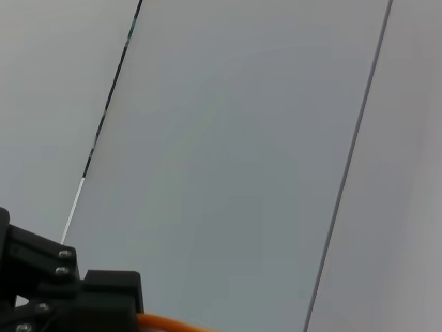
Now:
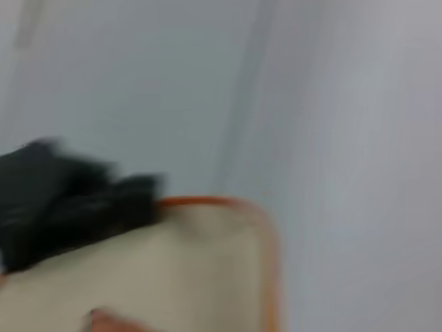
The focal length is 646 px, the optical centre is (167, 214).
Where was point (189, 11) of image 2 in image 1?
[316, 105]
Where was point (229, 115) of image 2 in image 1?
[353, 224]
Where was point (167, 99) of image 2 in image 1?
[281, 199]
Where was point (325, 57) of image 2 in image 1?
out of view
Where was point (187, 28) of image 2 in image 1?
[312, 123]
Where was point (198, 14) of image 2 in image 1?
[325, 109]
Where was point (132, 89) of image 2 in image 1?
[242, 185]
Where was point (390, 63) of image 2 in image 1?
out of view
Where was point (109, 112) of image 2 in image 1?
[214, 209]
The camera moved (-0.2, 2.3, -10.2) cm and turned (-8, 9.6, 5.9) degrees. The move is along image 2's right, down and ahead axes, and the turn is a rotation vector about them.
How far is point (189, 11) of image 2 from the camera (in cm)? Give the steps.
Same point in image 1: (316, 105)
Lens distortion: small
Without the rotation = (316, 105) rotated by (8, -9.6, -5.9) degrees = (192, 3)
Disparity in y = 3 − 11 = -8 px, too small to triangulate
Depth by eye ≈ 83.0 cm
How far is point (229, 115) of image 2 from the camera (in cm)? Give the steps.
Same point in image 1: (353, 224)
Lens distortion: small
Without the rotation = (353, 224) rotated by (8, -9.6, -5.9) degrees = (237, 121)
Disparity in x = 237 − 229 = 8 px, too small to triangulate
Depth by eye ≈ 82.0 cm
